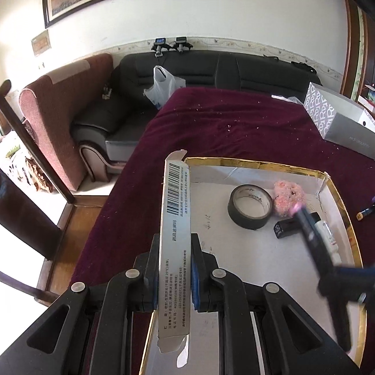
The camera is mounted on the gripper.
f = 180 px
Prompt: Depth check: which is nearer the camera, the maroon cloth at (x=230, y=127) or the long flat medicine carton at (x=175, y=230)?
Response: long flat medicine carton

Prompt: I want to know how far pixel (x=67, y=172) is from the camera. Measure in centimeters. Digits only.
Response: 105.4

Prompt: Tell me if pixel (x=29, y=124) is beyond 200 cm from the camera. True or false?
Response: false

